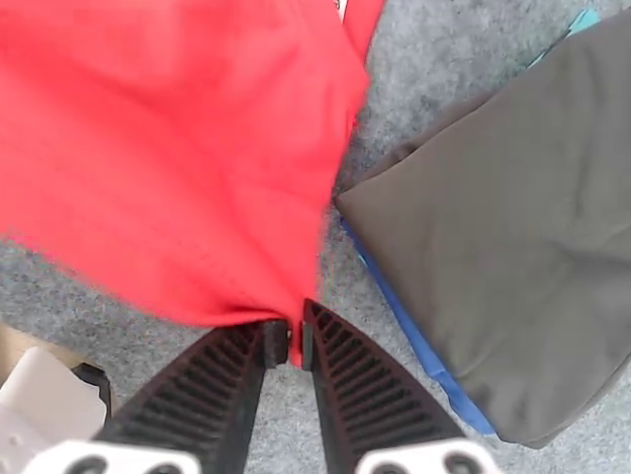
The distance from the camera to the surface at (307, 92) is 17.6 cm.
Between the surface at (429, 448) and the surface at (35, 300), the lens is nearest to the surface at (429, 448).
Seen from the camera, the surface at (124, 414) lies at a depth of 8.5 cm.
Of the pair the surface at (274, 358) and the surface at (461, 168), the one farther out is the surface at (461, 168).
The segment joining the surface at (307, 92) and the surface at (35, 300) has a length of 14.6 cm.
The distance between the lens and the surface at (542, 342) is 20.4 cm.
